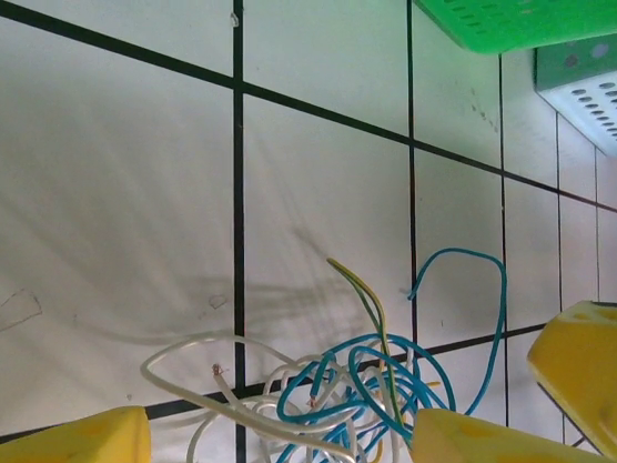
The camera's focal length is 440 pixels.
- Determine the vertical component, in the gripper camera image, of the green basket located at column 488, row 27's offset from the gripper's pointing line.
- up: 3.3 inches
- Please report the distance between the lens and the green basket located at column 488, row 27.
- 8.1 inches
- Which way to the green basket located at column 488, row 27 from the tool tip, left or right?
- right
